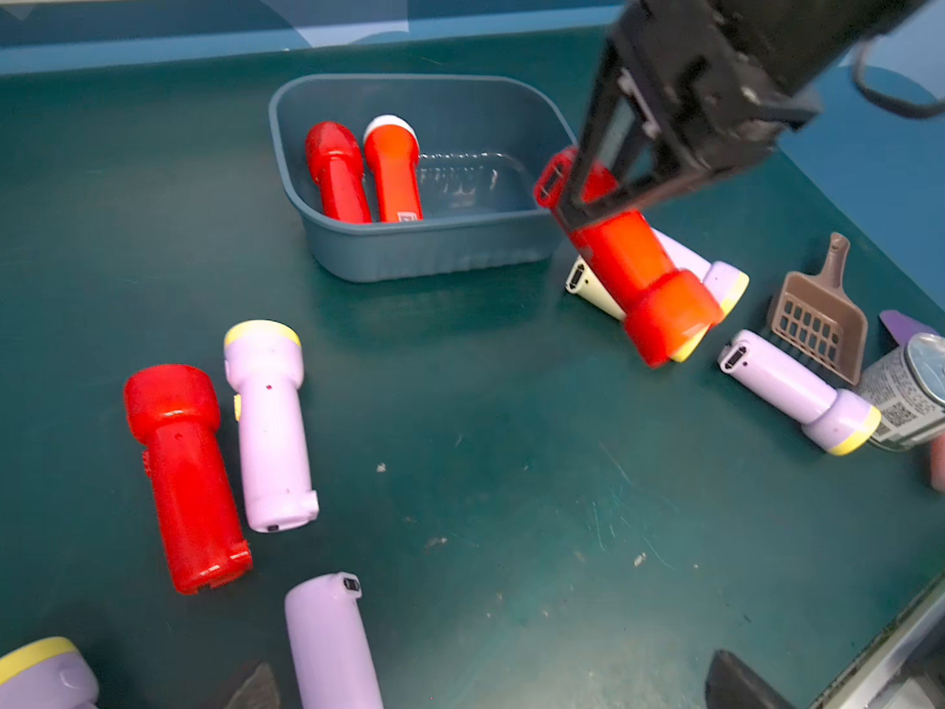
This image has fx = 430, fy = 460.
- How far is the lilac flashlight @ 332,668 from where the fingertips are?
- The Euclidean distance from the gripper fingertips to the lilac flashlight @ 332,668 is 15.2 cm.
